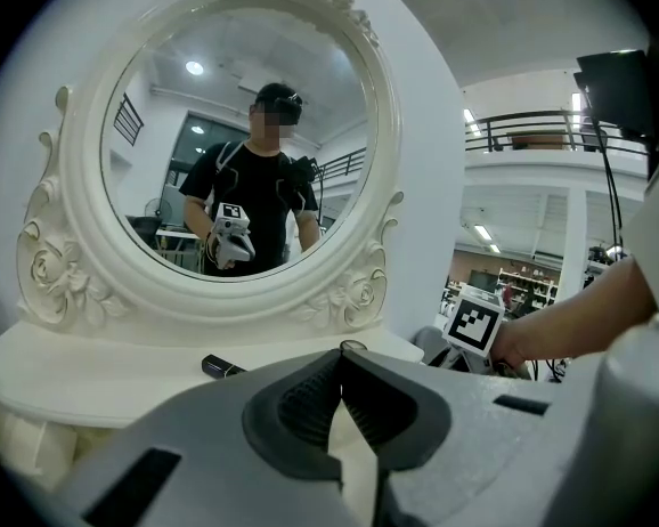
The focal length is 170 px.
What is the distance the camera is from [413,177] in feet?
1.372

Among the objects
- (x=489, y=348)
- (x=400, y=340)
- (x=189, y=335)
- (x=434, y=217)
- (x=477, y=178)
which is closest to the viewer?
(x=489, y=348)

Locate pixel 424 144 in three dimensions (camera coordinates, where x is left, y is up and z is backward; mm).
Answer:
(-286, 368, -424)

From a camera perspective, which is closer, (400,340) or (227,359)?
(227,359)

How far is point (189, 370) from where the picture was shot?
15.5 cm

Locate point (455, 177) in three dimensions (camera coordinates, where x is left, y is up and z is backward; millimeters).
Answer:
(-523, 367, -578)

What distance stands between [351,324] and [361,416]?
0.268 meters

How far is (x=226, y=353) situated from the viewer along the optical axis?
0.680 feet

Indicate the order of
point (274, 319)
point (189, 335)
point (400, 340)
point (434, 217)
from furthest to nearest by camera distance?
1. point (434, 217)
2. point (400, 340)
3. point (274, 319)
4. point (189, 335)

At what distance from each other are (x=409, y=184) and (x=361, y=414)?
495mm

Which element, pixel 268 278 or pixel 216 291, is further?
pixel 268 278

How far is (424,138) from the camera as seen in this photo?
421 mm

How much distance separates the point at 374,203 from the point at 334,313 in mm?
217

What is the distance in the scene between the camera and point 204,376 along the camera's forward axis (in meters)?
0.156

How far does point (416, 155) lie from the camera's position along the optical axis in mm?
411

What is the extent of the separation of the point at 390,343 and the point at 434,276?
41.1cm

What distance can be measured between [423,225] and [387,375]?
0.526 meters

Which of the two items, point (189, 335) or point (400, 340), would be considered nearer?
point (189, 335)

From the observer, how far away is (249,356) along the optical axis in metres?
0.216

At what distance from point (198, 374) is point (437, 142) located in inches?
32.40

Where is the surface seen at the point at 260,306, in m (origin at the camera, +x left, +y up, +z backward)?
(0.095, -0.059, -0.225)

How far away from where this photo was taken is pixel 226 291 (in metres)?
0.203

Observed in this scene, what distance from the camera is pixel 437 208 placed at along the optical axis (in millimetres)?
521
